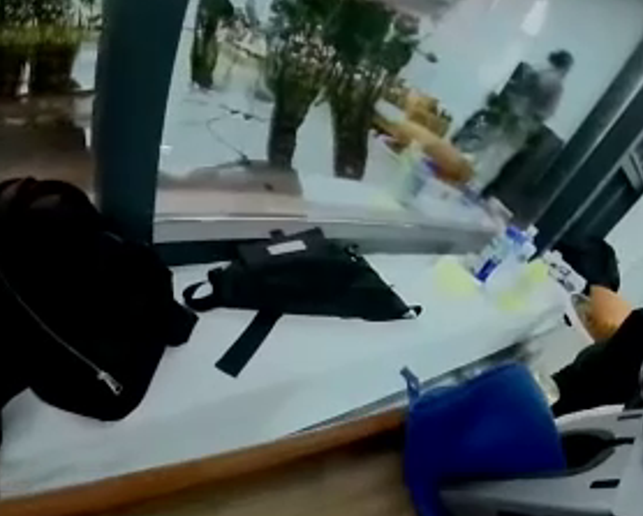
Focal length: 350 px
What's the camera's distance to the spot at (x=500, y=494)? 0.113 m
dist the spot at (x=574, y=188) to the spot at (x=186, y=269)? 1.565 m
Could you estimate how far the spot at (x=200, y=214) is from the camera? 0.676 m
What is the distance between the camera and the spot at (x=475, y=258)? 1.098 m
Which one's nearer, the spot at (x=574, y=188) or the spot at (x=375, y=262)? the spot at (x=375, y=262)
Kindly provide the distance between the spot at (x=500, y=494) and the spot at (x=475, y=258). 1.075 m
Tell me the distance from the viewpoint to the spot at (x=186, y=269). 0.609 m
